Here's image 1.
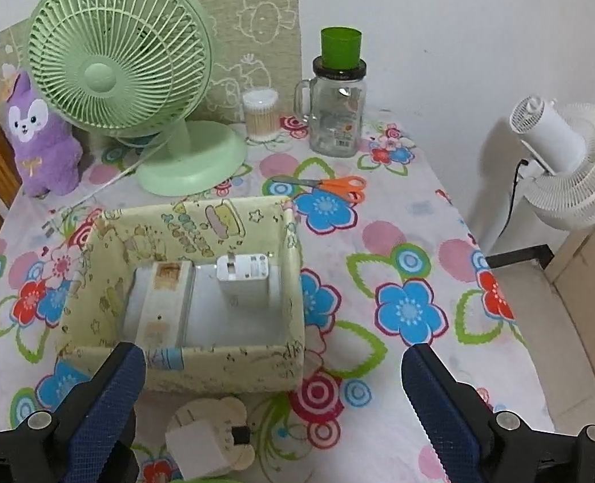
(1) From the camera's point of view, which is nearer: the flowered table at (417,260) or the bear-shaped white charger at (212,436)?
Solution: bear-shaped white charger
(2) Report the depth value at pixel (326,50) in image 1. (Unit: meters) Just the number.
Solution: 0.402
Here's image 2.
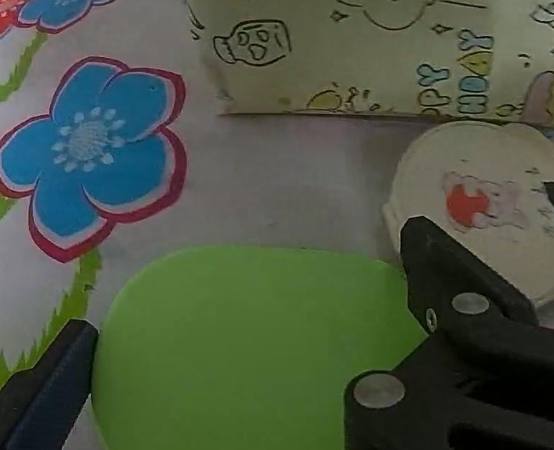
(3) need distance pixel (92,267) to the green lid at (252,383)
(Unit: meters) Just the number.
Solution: 0.069
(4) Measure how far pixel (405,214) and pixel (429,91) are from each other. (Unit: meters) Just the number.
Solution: 0.045
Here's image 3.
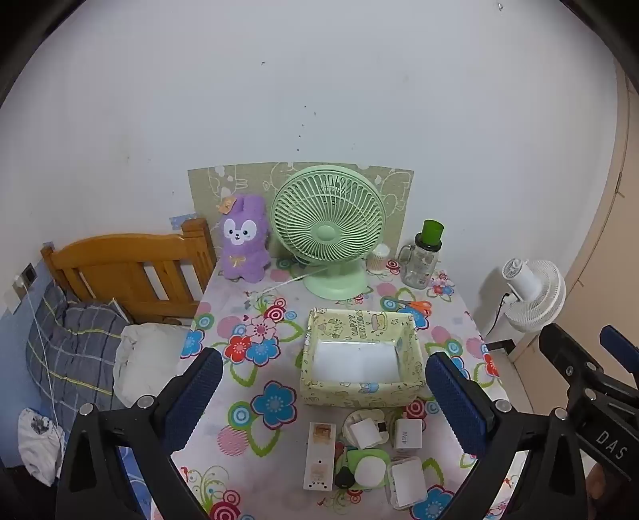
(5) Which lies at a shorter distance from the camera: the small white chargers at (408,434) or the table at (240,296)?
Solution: small white chargers
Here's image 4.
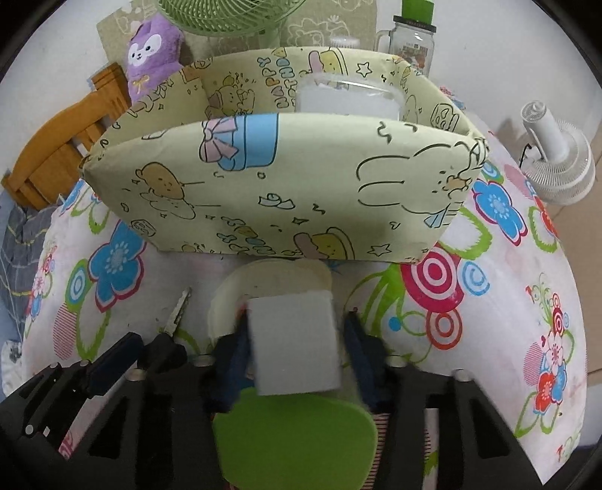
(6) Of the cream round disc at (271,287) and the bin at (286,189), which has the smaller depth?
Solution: bin
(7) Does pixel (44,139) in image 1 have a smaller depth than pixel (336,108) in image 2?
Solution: No.
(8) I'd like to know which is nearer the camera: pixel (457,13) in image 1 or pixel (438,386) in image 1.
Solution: pixel (438,386) in image 1
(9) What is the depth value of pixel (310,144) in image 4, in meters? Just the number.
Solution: 0.068
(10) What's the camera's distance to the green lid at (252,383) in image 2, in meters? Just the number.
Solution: 0.102
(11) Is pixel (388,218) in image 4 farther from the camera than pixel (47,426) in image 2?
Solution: Yes.
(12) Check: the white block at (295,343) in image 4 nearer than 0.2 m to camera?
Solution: Yes.
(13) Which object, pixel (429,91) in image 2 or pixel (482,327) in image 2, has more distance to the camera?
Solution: pixel (429,91) in image 2
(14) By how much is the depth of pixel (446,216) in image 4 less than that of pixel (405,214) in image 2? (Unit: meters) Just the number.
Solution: 0.040
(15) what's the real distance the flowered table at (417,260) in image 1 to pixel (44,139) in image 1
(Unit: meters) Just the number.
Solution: 0.557
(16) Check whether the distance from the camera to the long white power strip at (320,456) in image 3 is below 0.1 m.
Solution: No.
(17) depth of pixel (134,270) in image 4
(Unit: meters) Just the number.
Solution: 0.156
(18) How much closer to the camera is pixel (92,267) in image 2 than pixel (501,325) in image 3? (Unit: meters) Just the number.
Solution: 0.978
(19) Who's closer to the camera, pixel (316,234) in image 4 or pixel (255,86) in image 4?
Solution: pixel (316,234) in image 4
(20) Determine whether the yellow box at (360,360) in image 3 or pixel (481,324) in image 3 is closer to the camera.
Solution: yellow box at (360,360) in image 3
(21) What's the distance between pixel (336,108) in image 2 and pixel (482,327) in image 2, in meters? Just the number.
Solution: 0.104
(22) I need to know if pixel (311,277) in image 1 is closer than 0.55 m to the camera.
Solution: Yes.
